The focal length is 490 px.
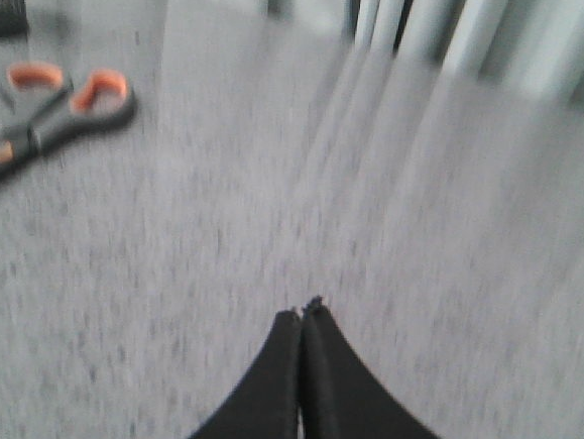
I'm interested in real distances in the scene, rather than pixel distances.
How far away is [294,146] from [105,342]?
0.658 feet

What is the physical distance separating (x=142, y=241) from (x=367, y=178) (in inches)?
6.29

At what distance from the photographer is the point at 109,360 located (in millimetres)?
171

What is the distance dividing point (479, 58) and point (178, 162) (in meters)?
0.466

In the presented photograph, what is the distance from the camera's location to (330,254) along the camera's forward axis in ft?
0.810

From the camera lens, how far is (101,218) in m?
0.233

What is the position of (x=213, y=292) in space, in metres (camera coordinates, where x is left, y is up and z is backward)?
(0.033, -0.030, -0.209)

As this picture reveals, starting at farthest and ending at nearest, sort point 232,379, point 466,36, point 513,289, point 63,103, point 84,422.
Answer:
point 466,36 > point 63,103 > point 513,289 > point 232,379 > point 84,422

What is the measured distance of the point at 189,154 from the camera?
300 millimetres

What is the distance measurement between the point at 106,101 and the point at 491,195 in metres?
0.271

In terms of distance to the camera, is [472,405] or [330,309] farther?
[330,309]

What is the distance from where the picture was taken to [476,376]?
0.201 metres

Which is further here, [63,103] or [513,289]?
[63,103]

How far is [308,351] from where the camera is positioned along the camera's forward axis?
9.2 cm

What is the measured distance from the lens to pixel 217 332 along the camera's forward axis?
0.628 ft

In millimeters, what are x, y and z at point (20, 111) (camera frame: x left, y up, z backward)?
(150, 60, -279)

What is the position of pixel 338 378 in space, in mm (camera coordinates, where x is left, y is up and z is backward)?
(-8, -26, -82)

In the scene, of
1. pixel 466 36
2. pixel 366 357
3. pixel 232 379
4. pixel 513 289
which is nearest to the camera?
pixel 232 379

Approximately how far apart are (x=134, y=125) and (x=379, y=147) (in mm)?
176

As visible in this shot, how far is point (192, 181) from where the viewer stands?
10.87 inches

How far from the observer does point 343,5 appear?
598 mm

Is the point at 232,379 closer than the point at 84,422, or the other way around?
the point at 84,422

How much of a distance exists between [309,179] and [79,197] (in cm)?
13.2
